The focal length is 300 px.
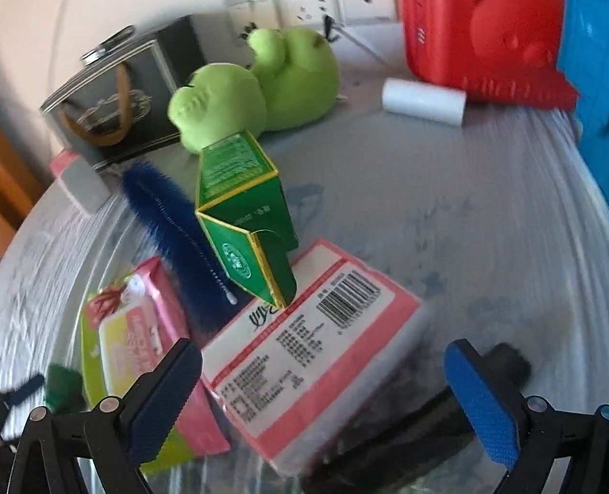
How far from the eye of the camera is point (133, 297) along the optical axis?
223 mm

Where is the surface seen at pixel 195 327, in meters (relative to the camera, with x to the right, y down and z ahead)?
(-0.085, 0.062, 0.213)

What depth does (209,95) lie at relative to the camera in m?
0.247

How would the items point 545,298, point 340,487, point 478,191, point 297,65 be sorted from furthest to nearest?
1. point 297,65
2. point 478,191
3. point 545,298
4. point 340,487

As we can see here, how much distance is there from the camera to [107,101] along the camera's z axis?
329 millimetres

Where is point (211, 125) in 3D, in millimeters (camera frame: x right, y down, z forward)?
(-92, -119, 265)

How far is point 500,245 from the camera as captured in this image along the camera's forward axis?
0.205m

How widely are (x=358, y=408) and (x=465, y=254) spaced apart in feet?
0.486

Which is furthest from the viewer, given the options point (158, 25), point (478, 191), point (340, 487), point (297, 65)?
point (158, 25)

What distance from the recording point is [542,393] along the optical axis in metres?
0.133

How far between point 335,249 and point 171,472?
7.93 inches

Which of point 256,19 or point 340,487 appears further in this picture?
point 256,19

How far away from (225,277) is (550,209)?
0.972ft

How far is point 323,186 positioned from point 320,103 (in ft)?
0.368

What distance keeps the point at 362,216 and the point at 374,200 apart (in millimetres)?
22

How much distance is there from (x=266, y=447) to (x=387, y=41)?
0.504 m

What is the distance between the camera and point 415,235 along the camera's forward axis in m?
0.228

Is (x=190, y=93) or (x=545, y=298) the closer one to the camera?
(x=545, y=298)

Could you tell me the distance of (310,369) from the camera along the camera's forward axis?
0.445ft

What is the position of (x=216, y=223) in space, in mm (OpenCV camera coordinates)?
(-46, -13, 151)

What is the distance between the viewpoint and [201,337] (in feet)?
0.684

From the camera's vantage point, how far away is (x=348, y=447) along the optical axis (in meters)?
0.150

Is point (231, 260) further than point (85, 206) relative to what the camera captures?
No
